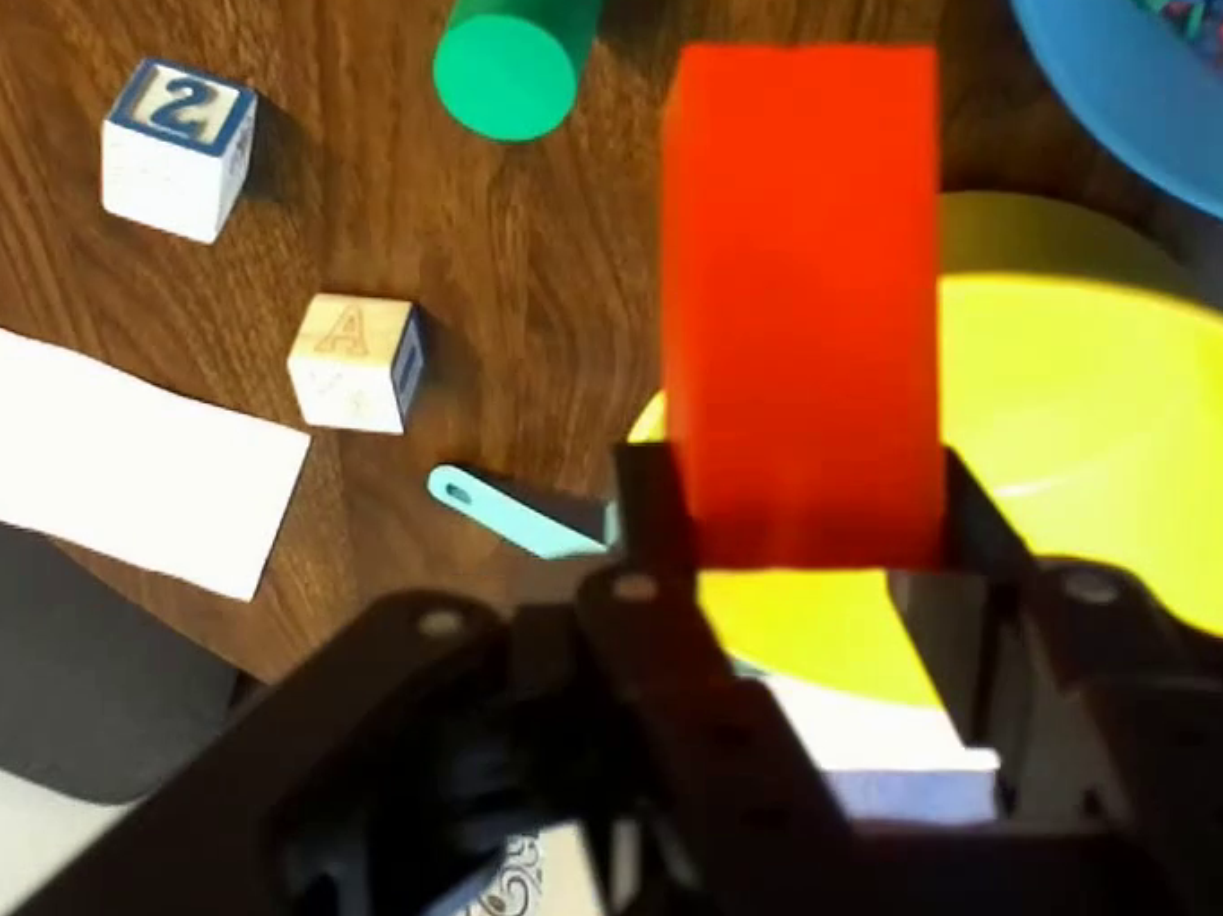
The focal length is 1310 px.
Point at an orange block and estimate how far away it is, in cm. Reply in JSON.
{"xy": [802, 300], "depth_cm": 15.3}
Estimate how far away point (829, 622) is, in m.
0.39
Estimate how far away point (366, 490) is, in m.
0.48
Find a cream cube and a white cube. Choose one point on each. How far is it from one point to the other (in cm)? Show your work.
Cream cube: at (355, 364), depth: about 37.8 cm
White cube: at (176, 155), depth: about 32.6 cm
Gap across the image: about 6.3 cm
Depth gap = 37.8 - 32.6 = 5.2 cm
Straight-line distance = sqrt(gap across the image^2 + depth gap^2) = sqrt(6.3^2 + 5.2^2) = 8.2 cm
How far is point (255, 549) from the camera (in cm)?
51.4
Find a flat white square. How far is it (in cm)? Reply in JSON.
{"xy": [122, 459], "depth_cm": 48.2}
